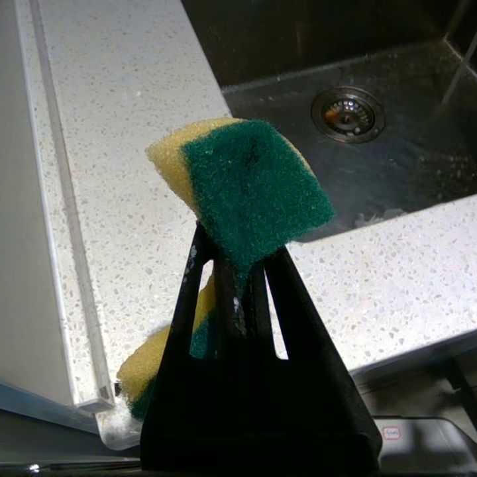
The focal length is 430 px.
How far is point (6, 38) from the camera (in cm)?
33.1
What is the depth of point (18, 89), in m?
0.315
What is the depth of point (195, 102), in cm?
39.1
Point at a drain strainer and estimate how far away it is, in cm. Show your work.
Location: (347, 113)
Endpoints: (311, 114), (383, 114)
Size in the image = 383 − 311 = 72 px
Physical size ≈ 11.2 cm
Depth = focal length × physical size / size in the image = 430 × 11.2 / 72 = 66.9 cm
